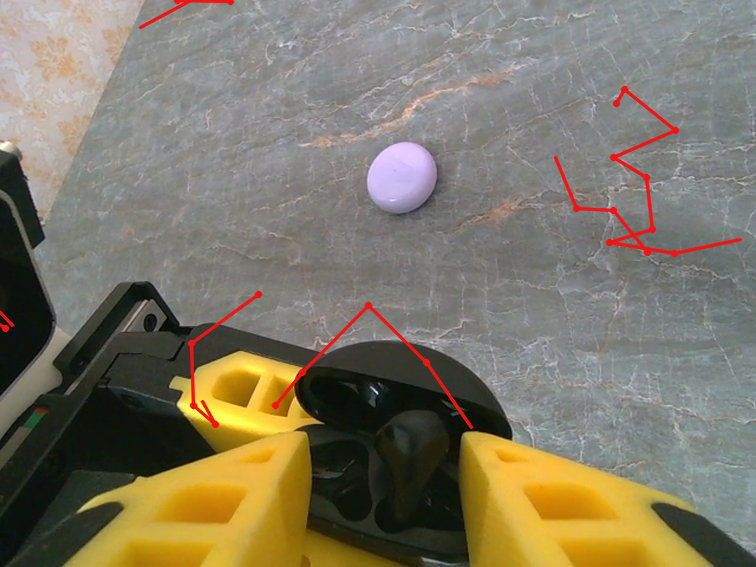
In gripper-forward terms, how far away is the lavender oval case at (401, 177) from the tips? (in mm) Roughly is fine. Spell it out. two hundred thirty-five millimetres
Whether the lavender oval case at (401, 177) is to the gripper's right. yep
